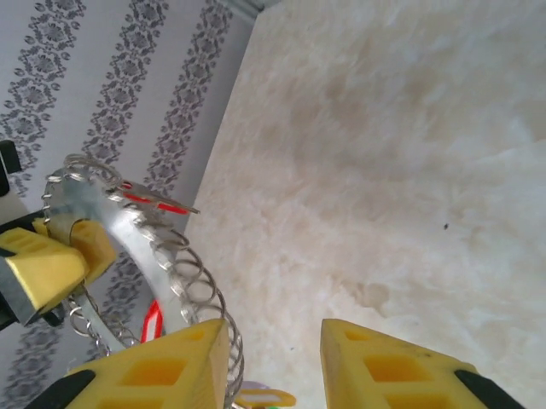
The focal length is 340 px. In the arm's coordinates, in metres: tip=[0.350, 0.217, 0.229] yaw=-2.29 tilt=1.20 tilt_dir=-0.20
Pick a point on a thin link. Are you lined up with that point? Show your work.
Thin link: at (175, 256)
Where the gripper would land if lowered straight down: (541, 361)
Gap right in the picture: about -0.051 m
Gap up in the picture: about 0.035 m
Picture right, in the arm's axes = (cos(yaw), sin(yaw)) = (cos(-2.29), sin(-2.29)) = (-0.659, -0.752)
Picture up, in the arm's axes = (-sin(yaw), cos(yaw)) = (0.752, -0.659)
Move = gap right * picture right + gap up * picture up = -0.051 * (-0.659, -0.752) + 0.035 * (0.752, -0.659) = (0.060, 0.015) m
Target = tip + move = (0.350, 0.217) + (0.060, 0.015) = (0.410, 0.232) m
Distance to move = sqrt(0.060^2 + 0.015^2) = 0.062 m
Lined up (within 0.02 m)? 0.062 >= 0.02, so no
